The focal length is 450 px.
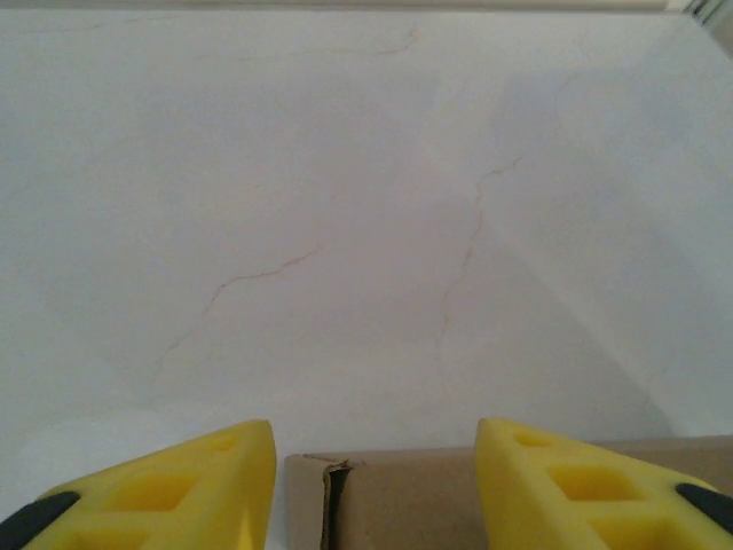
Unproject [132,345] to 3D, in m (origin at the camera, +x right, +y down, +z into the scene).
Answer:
(-0.143, 0.043, 0.273)

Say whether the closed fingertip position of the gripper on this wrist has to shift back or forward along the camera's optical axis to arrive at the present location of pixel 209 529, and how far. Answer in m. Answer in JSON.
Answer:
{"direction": "back", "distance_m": 0.034}

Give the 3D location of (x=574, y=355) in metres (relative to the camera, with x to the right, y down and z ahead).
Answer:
(0.155, 0.061, 0.336)

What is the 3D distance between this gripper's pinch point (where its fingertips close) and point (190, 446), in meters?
0.04

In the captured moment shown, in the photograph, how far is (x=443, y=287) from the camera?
1.114 ft

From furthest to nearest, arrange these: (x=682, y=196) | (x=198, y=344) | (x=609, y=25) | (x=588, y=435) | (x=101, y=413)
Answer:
1. (x=609, y=25)
2. (x=682, y=196)
3. (x=588, y=435)
4. (x=198, y=344)
5. (x=101, y=413)

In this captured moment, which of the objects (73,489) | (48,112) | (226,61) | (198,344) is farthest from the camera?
(226,61)

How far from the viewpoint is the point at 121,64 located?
1.232 feet

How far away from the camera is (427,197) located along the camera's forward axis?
377mm

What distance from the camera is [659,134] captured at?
490 millimetres

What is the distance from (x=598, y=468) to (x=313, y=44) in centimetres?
45.7

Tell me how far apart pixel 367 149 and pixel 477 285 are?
0.15 metres

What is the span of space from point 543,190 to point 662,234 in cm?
12.2

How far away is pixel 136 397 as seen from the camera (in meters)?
0.26

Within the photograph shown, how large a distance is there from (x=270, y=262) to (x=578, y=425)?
0.24 m

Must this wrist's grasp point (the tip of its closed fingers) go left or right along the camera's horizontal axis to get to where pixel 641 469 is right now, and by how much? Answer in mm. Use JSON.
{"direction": "right", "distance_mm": 41}

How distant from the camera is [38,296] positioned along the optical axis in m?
0.28

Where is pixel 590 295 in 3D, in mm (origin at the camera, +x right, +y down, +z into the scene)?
(182, 17, 366)

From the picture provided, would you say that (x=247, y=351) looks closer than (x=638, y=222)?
Yes

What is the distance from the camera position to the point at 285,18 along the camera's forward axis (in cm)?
44.9

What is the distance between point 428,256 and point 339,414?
13.9 cm

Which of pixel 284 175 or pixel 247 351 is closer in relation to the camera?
pixel 247 351

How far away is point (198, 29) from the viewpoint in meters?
0.41

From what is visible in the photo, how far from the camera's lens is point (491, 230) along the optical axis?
14.77 inches

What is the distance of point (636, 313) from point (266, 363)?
29.7cm

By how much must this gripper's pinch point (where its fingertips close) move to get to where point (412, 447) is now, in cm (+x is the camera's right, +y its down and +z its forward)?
(2.7, 7.3, 18.7)

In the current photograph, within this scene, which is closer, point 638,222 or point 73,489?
point 73,489
